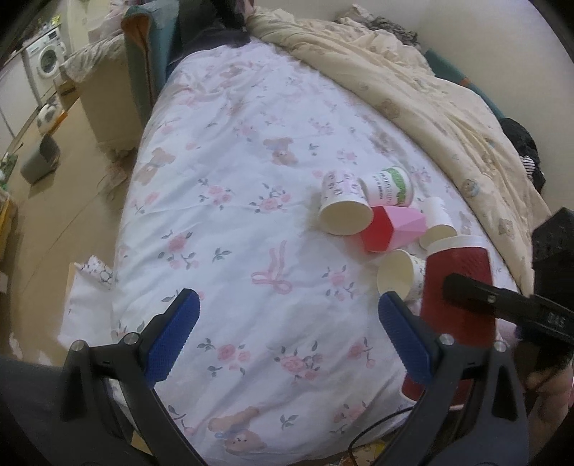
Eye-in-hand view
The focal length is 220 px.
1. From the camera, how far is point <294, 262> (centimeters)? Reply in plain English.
The estimated depth of point <294, 262> from the camera is 26.4 cm.
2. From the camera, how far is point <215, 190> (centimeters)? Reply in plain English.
The estimated depth of point <215, 190> from the camera is 27.8 cm.
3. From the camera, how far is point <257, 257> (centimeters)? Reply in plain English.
The estimated depth of point <257, 257> from the camera is 25.3 cm.
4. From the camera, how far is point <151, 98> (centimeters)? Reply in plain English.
The estimated depth of point <151, 98> from the camera is 35.6 cm.
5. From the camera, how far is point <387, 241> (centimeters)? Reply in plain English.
The estimated depth of point <387, 241> from the camera is 26.3 cm.
